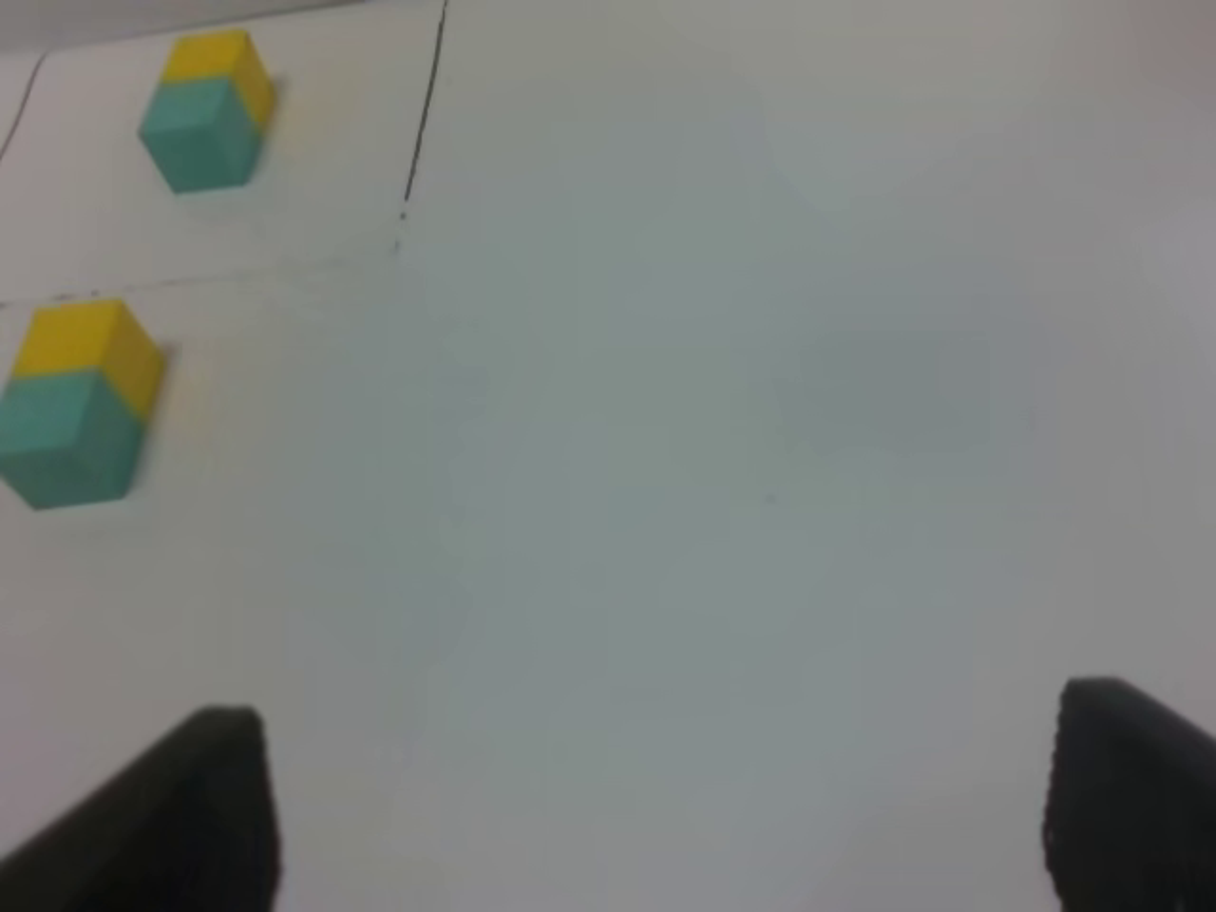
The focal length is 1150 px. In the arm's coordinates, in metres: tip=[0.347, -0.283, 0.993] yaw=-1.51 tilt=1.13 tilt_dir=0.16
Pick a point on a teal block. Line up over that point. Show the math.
Teal block: pixel (69, 436)
Where the gripper would land: below the image
Error right in the image: about -0.249 m
Error up in the image: about 0.257 m
Image right, in the arm's axes = (cos(yaw), sin(yaw)) = (cos(-1.51), sin(-1.51)) = (0.061, -0.998)
Image up, in the arm's axes = (-sin(yaw), cos(yaw)) = (0.998, 0.061)
Move = error right * image right + error up * image up = -0.249 * (0.061, -0.998) + 0.257 * (0.998, 0.061) = (0.241, 0.264) m
Goal = tip + move = (0.347, -0.283) + (0.241, 0.264) = (0.588, -0.019) m
Distance to move = sqrt(0.241^2 + 0.264^2) = 0.357 m
Lined up already (within 0.02 m)? 0.357 >= 0.02, so no
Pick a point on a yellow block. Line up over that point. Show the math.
Yellow block: pixel (90, 333)
Where the gripper would land: below the image
Error right in the image: about -0.254 m
Error up in the image: about 0.311 m
Image right, in the arm's axes = (cos(yaw), sin(yaw)) = (cos(-1.51), sin(-1.51)) = (0.061, -0.998)
Image up, in the arm's axes = (-sin(yaw), cos(yaw)) = (0.998, 0.061)
Move = error right * image right + error up * image up = -0.254 * (0.061, -0.998) + 0.311 * (0.998, 0.061) = (0.295, 0.272) m
Goal = tip + move = (0.347, -0.283) + (0.295, 0.272) = (0.642, -0.011) m
Distance to move = sqrt(0.295^2 + 0.272^2) = 0.401 m
Lined up already (within 0.02 m)? 0.401 >= 0.02, so no
